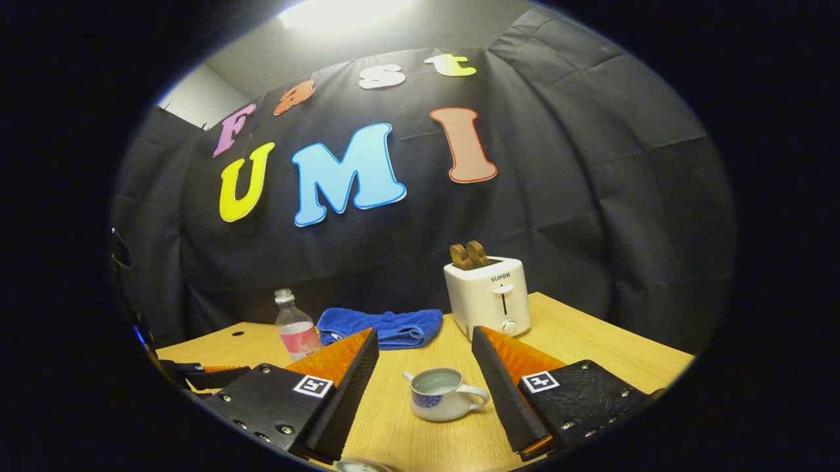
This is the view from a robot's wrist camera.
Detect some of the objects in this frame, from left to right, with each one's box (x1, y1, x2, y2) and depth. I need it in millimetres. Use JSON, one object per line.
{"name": "clear plastic bottle", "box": [275, 288, 322, 361], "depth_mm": 229}
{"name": "colorful letter sign", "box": [291, 123, 407, 227], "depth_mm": 561}
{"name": "blue towel", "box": [316, 307, 442, 350], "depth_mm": 413}
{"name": "colorful letter sign", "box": [430, 108, 497, 183], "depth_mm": 596}
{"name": "white toaster", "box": [444, 256, 530, 341], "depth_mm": 331}

